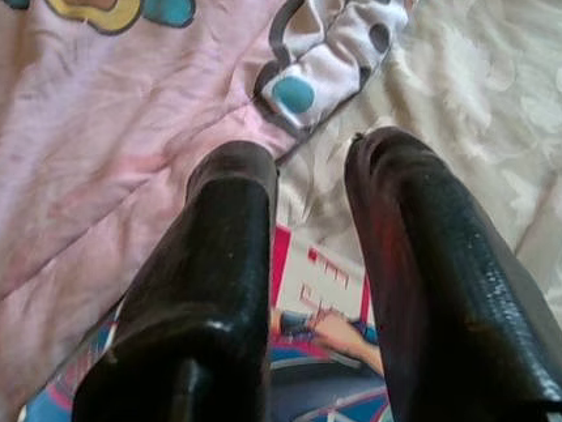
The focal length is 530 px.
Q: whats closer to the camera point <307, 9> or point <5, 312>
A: That's point <5, 312>.
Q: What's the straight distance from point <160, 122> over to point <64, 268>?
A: Roughly 10.0 centimetres.
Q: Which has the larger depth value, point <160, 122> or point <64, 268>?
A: Point <160, 122>, it's more distant.
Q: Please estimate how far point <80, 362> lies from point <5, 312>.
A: Close to 4.4 centimetres.
